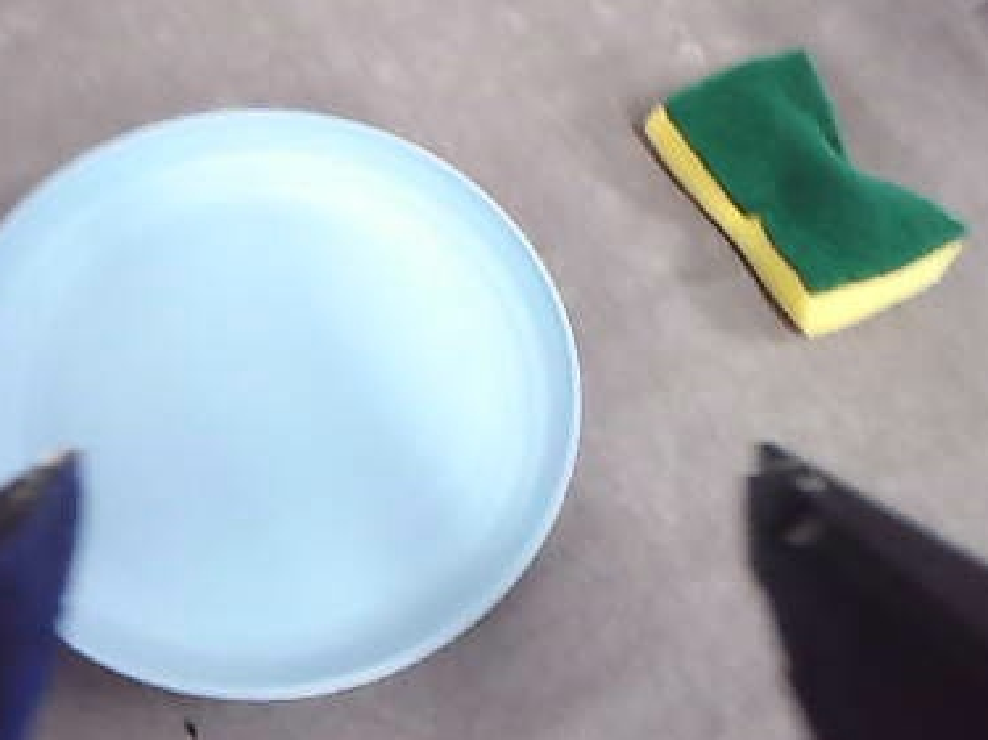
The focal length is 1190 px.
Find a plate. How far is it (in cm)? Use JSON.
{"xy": [256, 396], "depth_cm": 39.2}
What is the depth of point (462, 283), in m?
0.418
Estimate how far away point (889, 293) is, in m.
0.427
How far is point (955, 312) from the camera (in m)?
0.448
